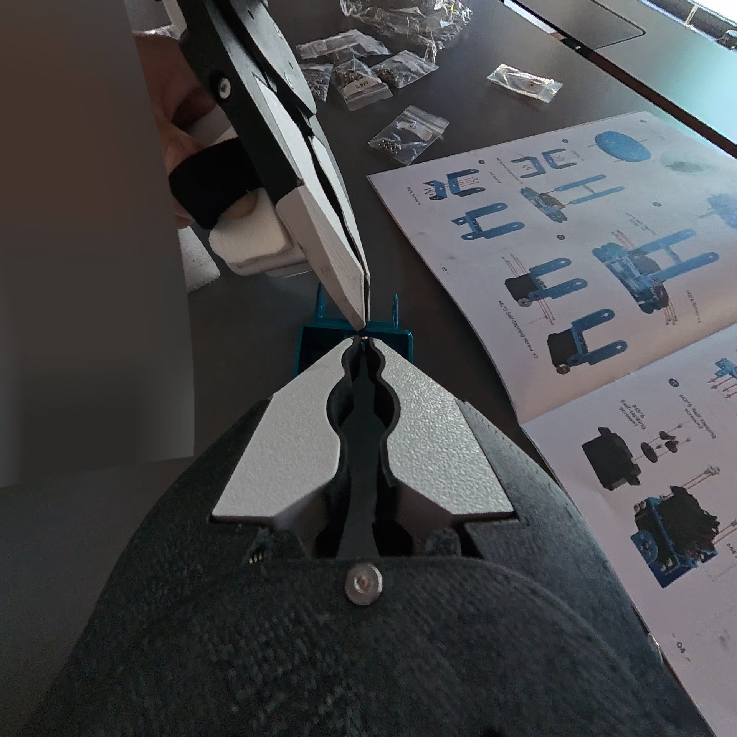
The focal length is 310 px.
Give the 3D distance separating the spot at (526, 230) and the spot at (237, 349). Tell me briefly.
Approximately 205 mm.
Next: depth of the spot at (613, 106) minus depth of the spot at (237, 349). Tell me briefly.
Estimated 119 mm.
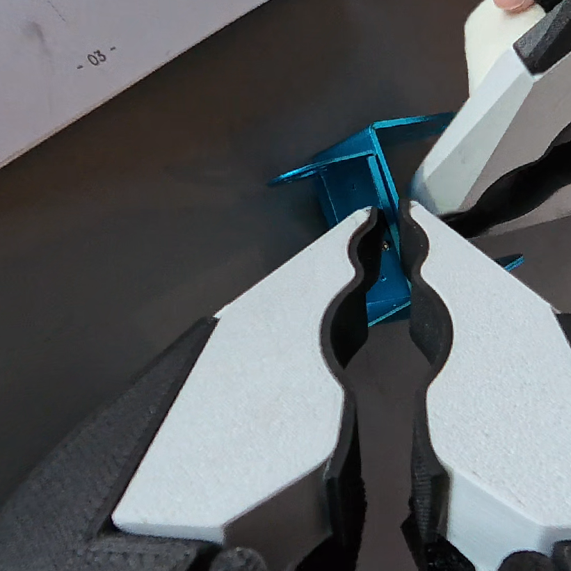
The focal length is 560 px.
Give the 3D distance separating the spot at (38, 67) and the spot at (133, 565). Tell me briefly.
Approximately 100 mm.
